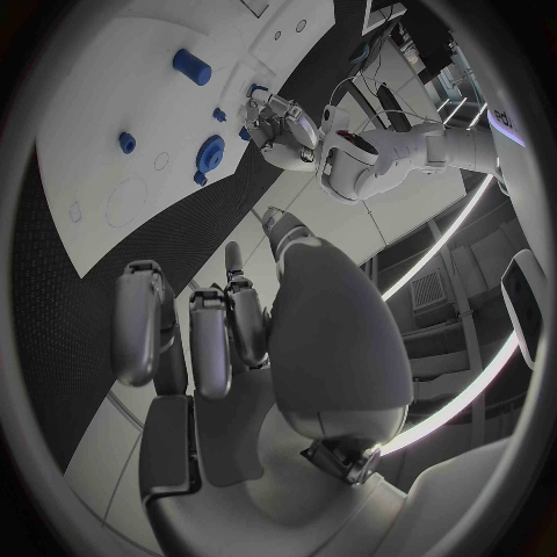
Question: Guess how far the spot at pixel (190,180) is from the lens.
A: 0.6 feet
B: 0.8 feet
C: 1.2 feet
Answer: B

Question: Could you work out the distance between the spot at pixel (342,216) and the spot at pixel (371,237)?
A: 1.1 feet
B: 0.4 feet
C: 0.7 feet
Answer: A

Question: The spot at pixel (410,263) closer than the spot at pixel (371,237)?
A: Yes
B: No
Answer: B

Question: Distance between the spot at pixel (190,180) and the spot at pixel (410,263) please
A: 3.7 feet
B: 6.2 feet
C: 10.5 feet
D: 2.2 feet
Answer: C

